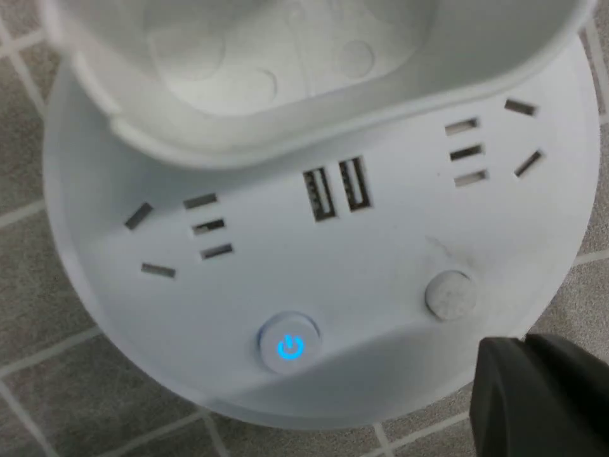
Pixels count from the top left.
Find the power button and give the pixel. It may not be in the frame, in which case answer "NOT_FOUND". (290, 346)
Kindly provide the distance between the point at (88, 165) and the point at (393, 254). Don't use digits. Seven centimetres.
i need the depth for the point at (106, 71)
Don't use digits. Eight centimetres.
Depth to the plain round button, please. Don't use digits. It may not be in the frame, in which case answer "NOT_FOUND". Fourteen centimetres.
